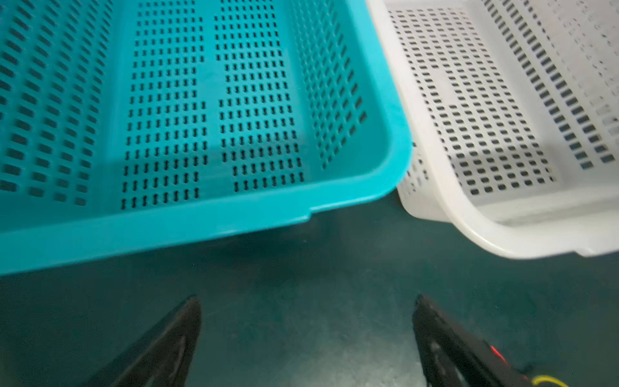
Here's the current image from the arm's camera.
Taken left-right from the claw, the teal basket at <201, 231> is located 4.4 cm to the left.
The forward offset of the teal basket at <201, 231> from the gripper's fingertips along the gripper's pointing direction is 1.5 cm.
